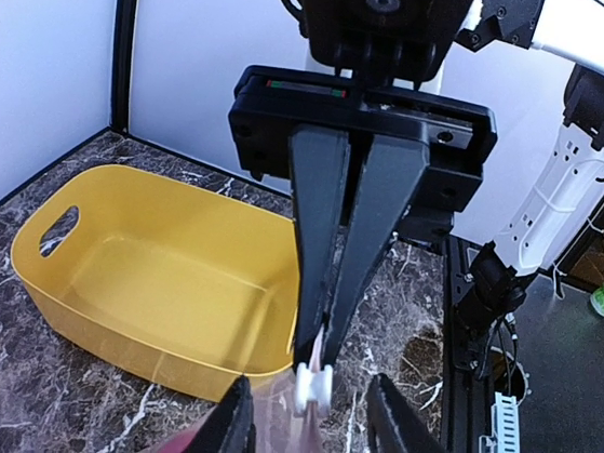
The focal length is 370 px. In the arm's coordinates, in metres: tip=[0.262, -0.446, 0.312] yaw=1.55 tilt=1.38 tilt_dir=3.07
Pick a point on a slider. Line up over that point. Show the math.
Slider: pixel (312, 388)
Spot straight below the gripper: (308, 397)
Error right in the image ≈ 0.001 m
Error up in the image ≈ 0.003 m
Image right, in the arm's axes = (cos(yaw), sin(yaw)) = (cos(1.55), sin(1.55)) = (0.021, 1.000)
Image up, in the arm's axes = (-sin(yaw), cos(yaw)) = (-1.000, 0.021)
Move = error right × image right + error up × image up = 0.001 × (0.021, 1.000) + 0.003 × (-1.000, 0.021) = (-0.003, 0.001) m
New position = tip + move = (0.262, -0.446) + (-0.003, 0.001) = (0.259, -0.445) m
Distance to move = √((-0.003)² + 0.001²) = 0.003 m
Lined up before moving (within 0.02 m)? 0.003 < 0.02, so yes
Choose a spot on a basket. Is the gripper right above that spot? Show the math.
Basket: pixel (150, 280)
Spot straight below the gripper: (308, 397)
Error right in the image ≈ -0.137 m
Error up in the image ≈ 0.253 m
Image right, in the arm's axes = (cos(yaw), sin(yaw)) = (cos(1.55), sin(1.55)) = (0.021, 1.000)
Image up, in the arm's axes = (-sin(yaw), cos(yaw)) = (-1.000, 0.021)
Move = error right × image right + error up × image up = -0.137 × (0.021, 1.000) + 0.253 × (-1.000, 0.021) = (-0.256, -0.132) m
New position = tip + move = (0.262, -0.446) + (-0.256, -0.132) = (0.006, -0.578) m
Distance to move = √((-0.256)² + (-0.132)²) = 0.288 m
Lined up (within 0.02 m)? 0.288 ≥ 0.02, so no
